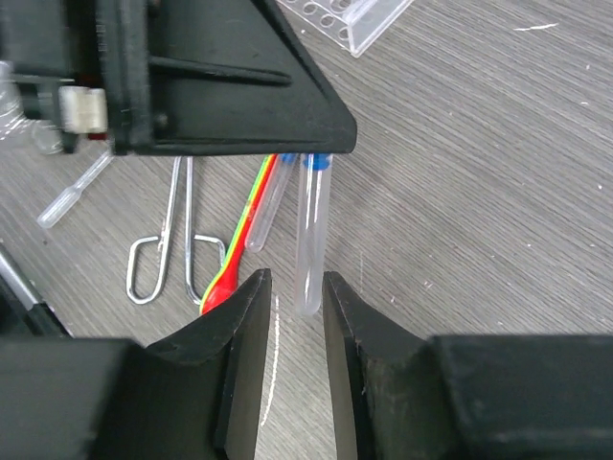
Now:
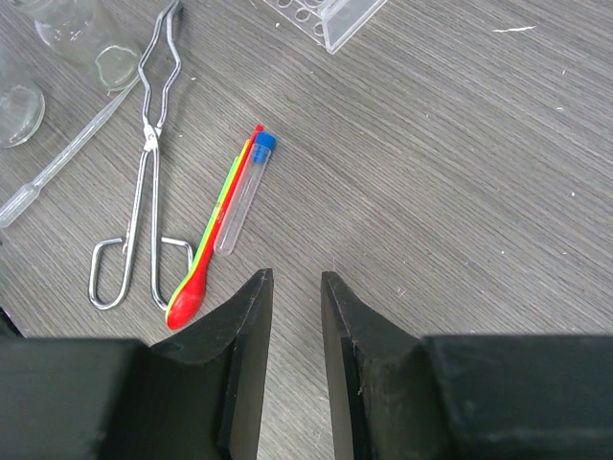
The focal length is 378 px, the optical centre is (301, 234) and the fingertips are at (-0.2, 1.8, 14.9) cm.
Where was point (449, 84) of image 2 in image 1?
[472, 83]
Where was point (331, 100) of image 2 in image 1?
[357, 101]
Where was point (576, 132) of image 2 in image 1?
[601, 126]
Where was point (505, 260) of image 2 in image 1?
[531, 253]
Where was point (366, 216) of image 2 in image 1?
[392, 211]
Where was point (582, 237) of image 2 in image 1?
[610, 229]
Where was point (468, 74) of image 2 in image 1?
[491, 72]
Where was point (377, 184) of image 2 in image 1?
[403, 181]
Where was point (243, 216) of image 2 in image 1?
[273, 214]
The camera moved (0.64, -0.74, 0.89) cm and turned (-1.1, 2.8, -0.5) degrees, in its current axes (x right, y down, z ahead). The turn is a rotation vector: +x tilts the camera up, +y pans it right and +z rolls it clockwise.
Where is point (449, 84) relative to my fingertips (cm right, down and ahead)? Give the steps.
Same point in image 1: (472, 83)
Lens distortion: small
With the camera's turn undone = (472, 83) rotated by (1.1, -2.8, 0.5) degrees = (453, 79)
Parallax in y = 79 − 84 = -5 px, too small to triangulate
Estimated depth ≈ 24.1 cm
Right of the camera ≈ 9.6 cm
Down from the camera ≈ -9.6 cm
From the fingertips = (right, down, depth) − fingertips = (9.6, -9.6, 24.1) − (-0.2, 1.8, 14.9) = (9.8, -11.4, 9.2) cm
Between the fingers? no
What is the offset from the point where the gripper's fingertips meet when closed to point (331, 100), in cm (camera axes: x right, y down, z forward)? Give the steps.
Same point in image 1: (357, 101)
Lens distortion: small
With the camera's turn undone = (357, 101) rotated by (1.1, -2.8, 0.5) degrees = (340, 94)
Parallax in x = 340 − 331 = 9 px, too small to triangulate
Estimated depth ≈ 25.3 cm
Right of the camera = (x − centre x) × depth / focal length = (331 − 301) × 25.3 / 378 = 2.0 cm
Down from the camera = (y − centre y) × depth / focal length = (100 − 234) × 25.3 / 378 = -9.0 cm
From the fingertips = (right, down, depth) − fingertips = (2.0, -9.0, 25.3) − (-0.2, 1.8, 14.9) = (2.2, -10.8, 10.4) cm
Between the fingers? no
